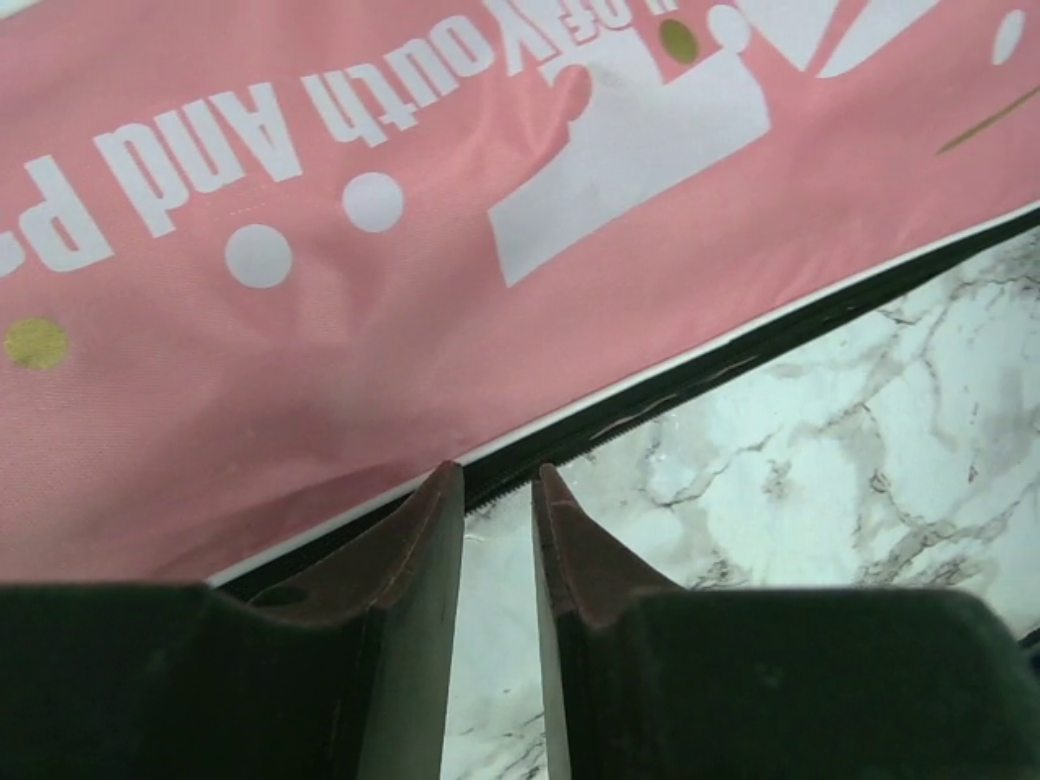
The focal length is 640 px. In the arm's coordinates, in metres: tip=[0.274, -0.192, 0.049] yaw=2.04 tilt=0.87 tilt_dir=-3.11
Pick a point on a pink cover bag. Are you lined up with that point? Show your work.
Pink cover bag: pixel (330, 244)
Where the gripper would land if lowered straight down: (463, 460)
Gap right in the picture ≈ -0.035 m
Gap up in the picture ≈ 0.053 m
Picture right, in the arm's axes = (cos(yaw), sin(yaw)) = (cos(2.04), sin(2.04)) = (-0.452, 0.892)
Picture up, in the arm's axes = (-sin(yaw), cos(yaw)) = (-0.892, -0.452)
Move = gap right × picture right + gap up × picture up = -0.035 × (-0.452, 0.892) + 0.053 × (-0.892, -0.452) = (-0.031, -0.055) m
Target = tip + move = (0.274, -0.192) + (-0.031, -0.055) = (0.243, -0.247) m
Length of the move = √((-0.031)² + (-0.055)²) = 0.063 m
Lined up (within 0.02 m)? 0.063 ≥ 0.02, so no
